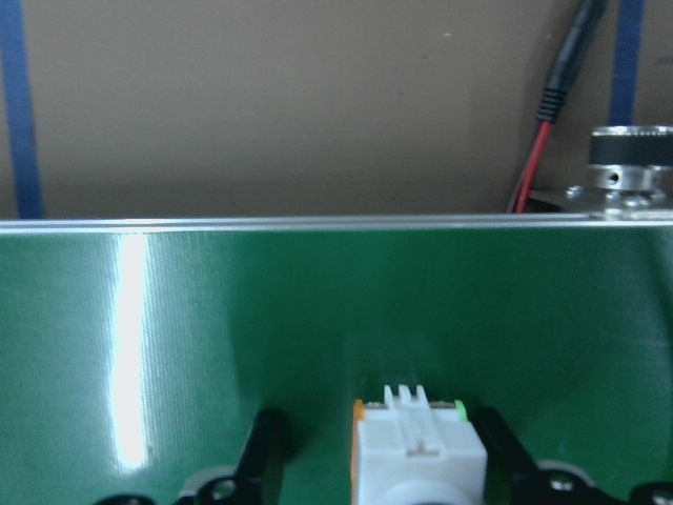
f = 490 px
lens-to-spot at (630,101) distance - 20.0 cm
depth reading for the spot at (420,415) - 13.3 cm
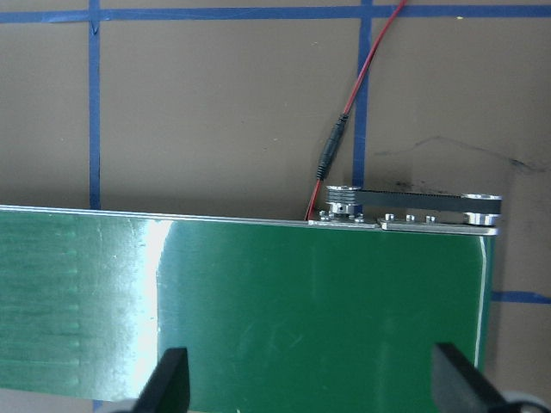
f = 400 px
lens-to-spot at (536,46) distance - 32.5 cm
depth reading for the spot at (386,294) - 28.6 cm
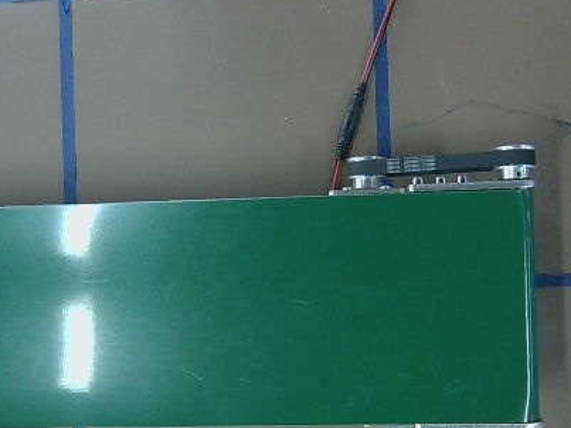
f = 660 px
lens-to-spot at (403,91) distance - 49.2 cm
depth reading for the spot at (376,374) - 41.7 cm
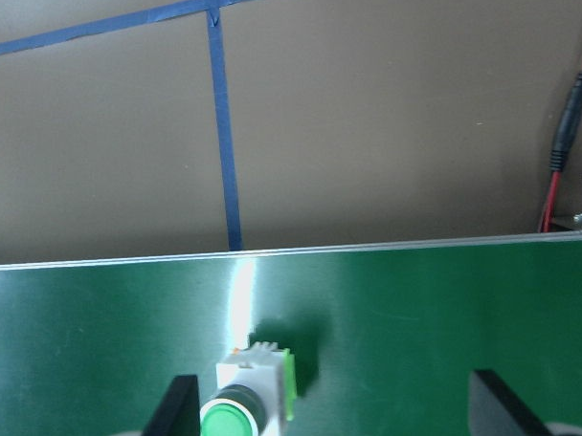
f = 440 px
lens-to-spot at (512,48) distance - 26.6 cm
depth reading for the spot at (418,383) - 22.6 cm
